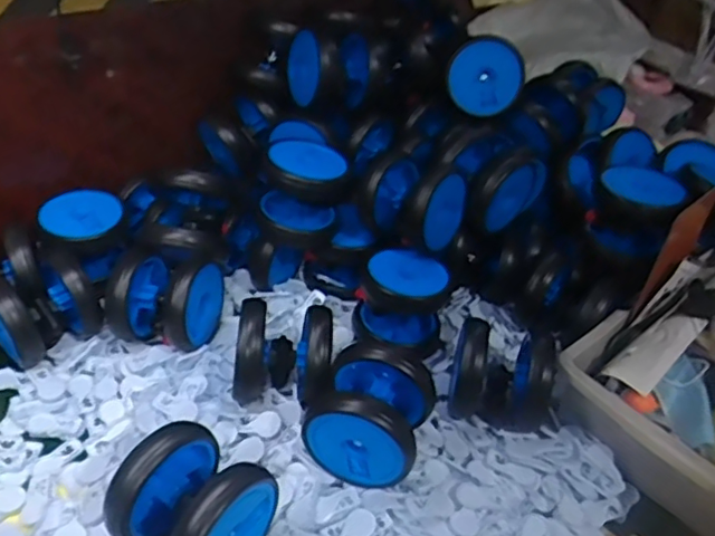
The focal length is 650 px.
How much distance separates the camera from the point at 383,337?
0.99 m

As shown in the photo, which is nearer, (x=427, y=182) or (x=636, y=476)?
(x=636, y=476)

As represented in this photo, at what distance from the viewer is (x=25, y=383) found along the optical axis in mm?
873

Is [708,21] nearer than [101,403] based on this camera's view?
No

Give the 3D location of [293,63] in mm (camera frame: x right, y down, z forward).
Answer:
(-106, -338, 1074)

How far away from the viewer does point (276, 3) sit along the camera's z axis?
1.15m

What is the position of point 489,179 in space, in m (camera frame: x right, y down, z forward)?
(0.204, -0.137, 1.007)

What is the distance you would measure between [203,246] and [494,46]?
568mm

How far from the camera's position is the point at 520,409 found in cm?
87.7

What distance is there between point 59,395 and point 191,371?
17.2cm

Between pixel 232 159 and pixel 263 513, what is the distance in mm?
667

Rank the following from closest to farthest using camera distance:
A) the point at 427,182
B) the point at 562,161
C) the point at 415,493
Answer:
the point at 415,493 < the point at 427,182 < the point at 562,161

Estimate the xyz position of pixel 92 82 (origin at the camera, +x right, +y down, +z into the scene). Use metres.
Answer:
(-0.405, -0.284, 0.994)

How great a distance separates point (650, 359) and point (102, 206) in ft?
2.71

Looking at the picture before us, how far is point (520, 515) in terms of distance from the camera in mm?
778

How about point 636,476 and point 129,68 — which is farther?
point 129,68

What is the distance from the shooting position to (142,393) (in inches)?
34.04

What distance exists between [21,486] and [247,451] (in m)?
0.26

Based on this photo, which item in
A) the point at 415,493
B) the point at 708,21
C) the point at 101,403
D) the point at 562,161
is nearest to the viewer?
the point at 415,493

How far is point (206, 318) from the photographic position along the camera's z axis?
930 millimetres

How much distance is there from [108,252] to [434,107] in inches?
24.15

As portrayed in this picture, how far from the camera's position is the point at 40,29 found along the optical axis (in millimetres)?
897

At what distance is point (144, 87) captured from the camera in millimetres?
1066
